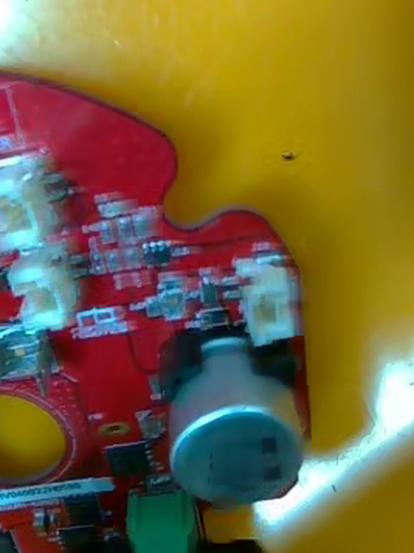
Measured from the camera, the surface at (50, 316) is 75 millimetres away.
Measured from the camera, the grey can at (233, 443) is 77 millimetres away.
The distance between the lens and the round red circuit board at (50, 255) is 75 millimetres.
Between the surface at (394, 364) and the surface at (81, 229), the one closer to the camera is the surface at (81, 229).
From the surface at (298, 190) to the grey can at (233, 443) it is 36 millimetres.
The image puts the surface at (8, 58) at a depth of 78 millimetres.
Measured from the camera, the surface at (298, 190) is 86 millimetres away.
